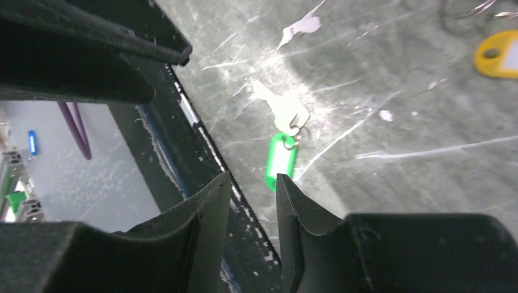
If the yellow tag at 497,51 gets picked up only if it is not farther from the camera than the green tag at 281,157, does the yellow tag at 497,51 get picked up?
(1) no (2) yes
(2)
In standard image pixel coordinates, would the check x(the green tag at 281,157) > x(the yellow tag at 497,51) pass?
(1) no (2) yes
(1)
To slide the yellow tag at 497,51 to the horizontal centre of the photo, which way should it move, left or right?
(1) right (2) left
(2)
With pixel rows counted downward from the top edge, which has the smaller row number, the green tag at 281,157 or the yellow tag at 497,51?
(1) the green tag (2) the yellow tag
(2)
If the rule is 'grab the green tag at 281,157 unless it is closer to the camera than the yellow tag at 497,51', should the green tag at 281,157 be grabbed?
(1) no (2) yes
(2)
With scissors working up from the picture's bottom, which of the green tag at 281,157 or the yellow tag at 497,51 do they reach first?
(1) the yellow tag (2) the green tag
(2)
